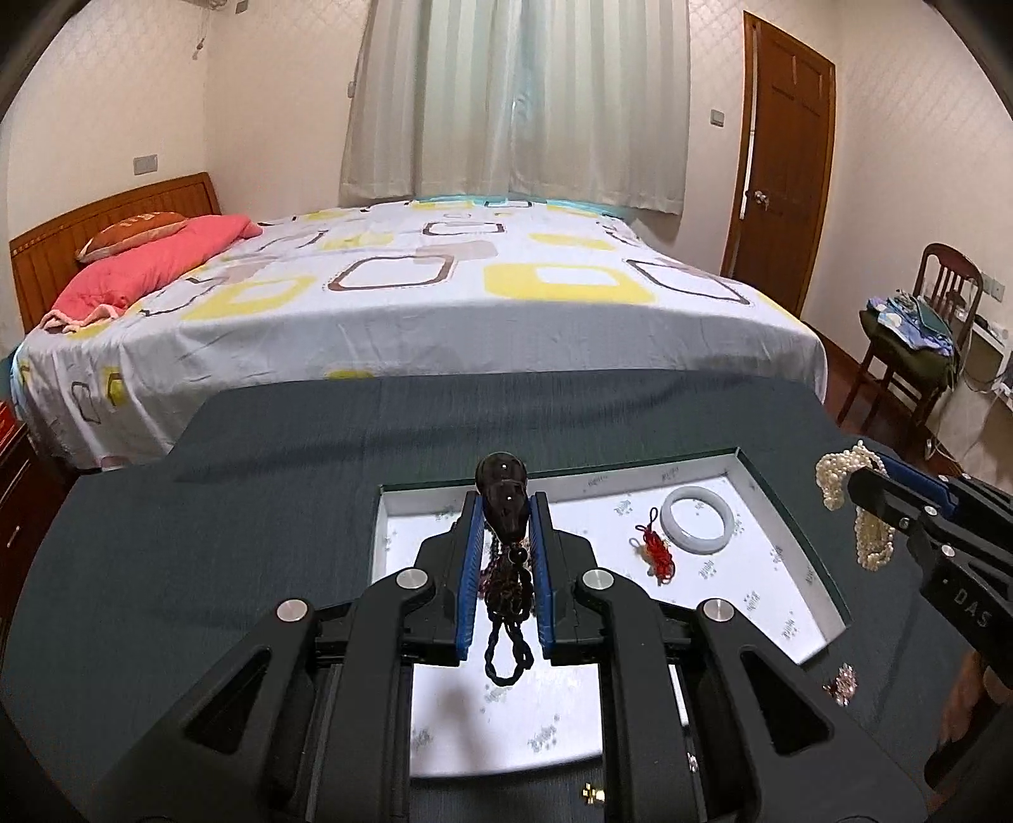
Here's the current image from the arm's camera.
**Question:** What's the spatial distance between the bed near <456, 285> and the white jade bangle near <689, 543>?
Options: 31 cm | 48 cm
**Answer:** 48 cm

